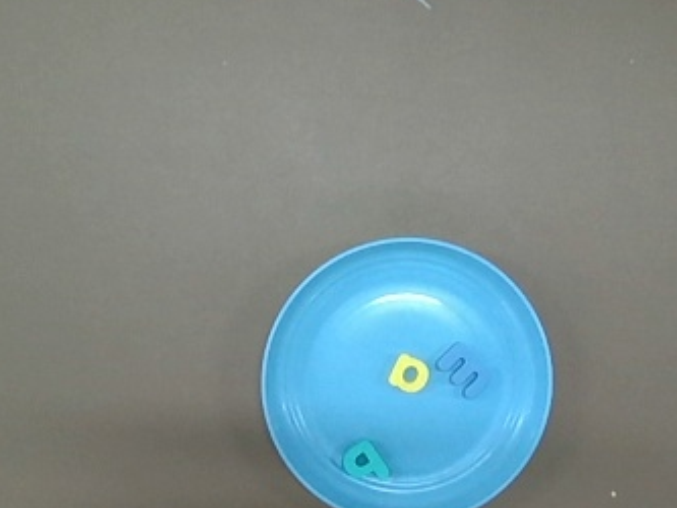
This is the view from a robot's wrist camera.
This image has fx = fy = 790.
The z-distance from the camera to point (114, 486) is 0.55 m.
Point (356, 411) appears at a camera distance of 0.55 m.
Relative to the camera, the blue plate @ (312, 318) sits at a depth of 0.54 m.
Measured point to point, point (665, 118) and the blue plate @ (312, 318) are 0.29 m apart.
